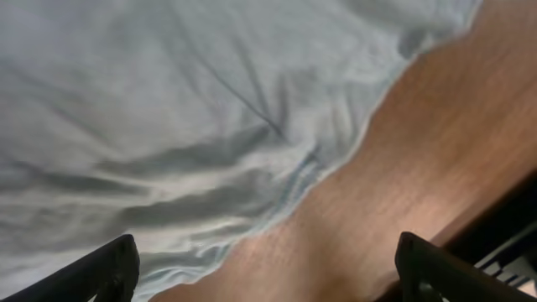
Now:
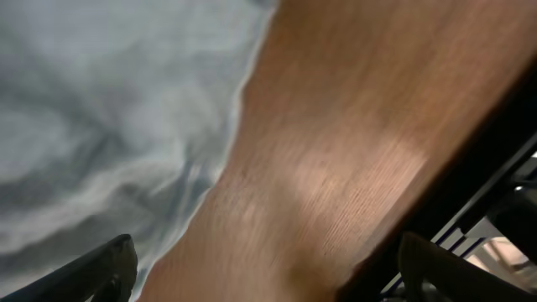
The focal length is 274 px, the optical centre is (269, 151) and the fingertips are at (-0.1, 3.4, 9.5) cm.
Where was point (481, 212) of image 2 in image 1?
[518, 252]
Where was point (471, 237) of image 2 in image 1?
[506, 272]
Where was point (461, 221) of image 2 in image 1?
[499, 257]
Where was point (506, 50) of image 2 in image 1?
out of view
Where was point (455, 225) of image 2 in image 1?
[494, 258]
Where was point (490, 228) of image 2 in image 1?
[525, 268]
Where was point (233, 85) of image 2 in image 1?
[368, 108]
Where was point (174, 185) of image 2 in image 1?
[289, 176]
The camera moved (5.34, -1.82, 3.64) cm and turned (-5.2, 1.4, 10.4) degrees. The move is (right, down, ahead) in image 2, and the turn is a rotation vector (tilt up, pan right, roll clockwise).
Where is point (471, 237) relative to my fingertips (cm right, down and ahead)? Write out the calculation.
Match in image 1: (506, 272)
Lens distortion: small
Corrected for the turn = (506, 272) rotated by (5.2, -1.4, -10.4) degrees = (503, 200)
Parallax in y = 200 − 237 = -37 px
Pixels from centre = 200 − 151 = 49 px
Depth = (focal length × move down − pixels from centre × move ahead) ÷ parallax = (274 × (-1.82) − 49 × 3.64) ÷ (-37) = (-498.68 − 178.36) ÷ (-37) = -677.04 ÷ (-37) = 18.3 cm
Right of the camera ≈ 13.7 cm
Down from the camera ≈ 5.9 cm
From the fingertips = (right, down, depth) − fingertips = (13.7, 5.9, 18.3) − (-0.1, 3.4, 9.5) = (13.8, 2.5, 8.8) cm
Between the fingers? no
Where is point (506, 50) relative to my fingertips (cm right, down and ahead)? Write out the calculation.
Match in image 1: out of view, so can't triangulate
Depth ≈ 11.9 cm
Right of the camera ≈ 10.5 cm
Down from the camera ≈ -4.4 cm
From the fingertips = (right, down, depth) − fingertips = (10.5, -4.4, 11.9) − (-0.1, 3.4, 9.5) = (10.6, -7.8, 2.4) cm
Between the fingers? no
